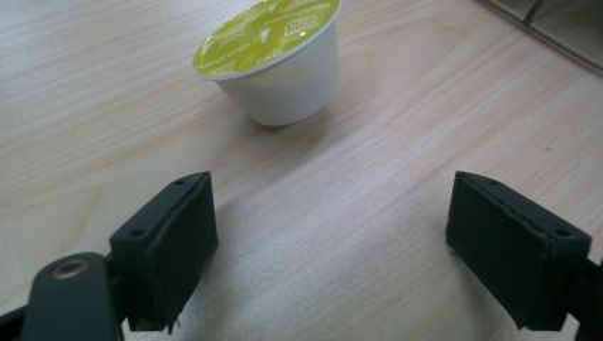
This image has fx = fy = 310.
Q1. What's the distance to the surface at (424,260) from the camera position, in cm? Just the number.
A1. 10

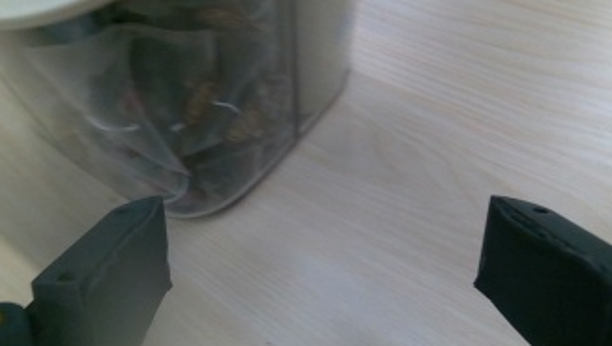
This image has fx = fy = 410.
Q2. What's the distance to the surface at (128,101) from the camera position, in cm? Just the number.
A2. 12

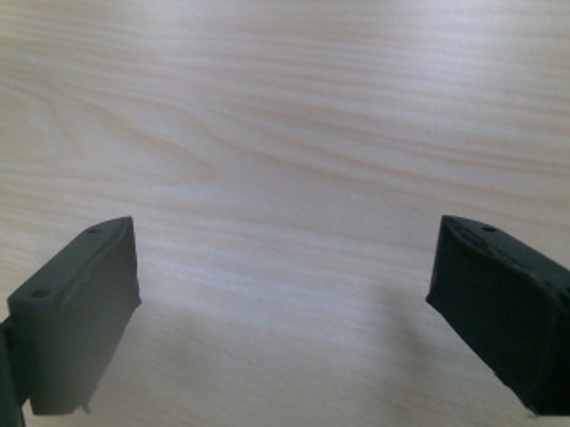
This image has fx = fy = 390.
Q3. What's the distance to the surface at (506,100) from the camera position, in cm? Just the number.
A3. 16

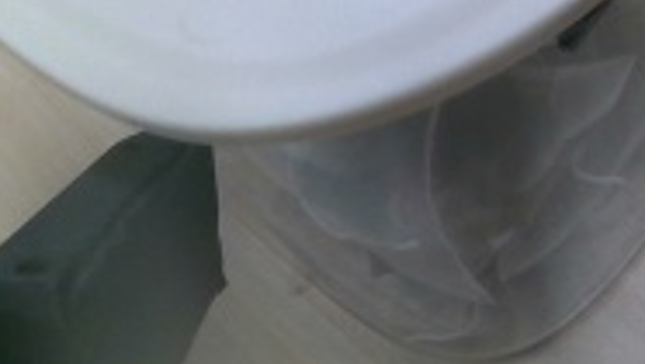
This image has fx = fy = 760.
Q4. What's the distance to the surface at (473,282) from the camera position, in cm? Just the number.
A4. 12

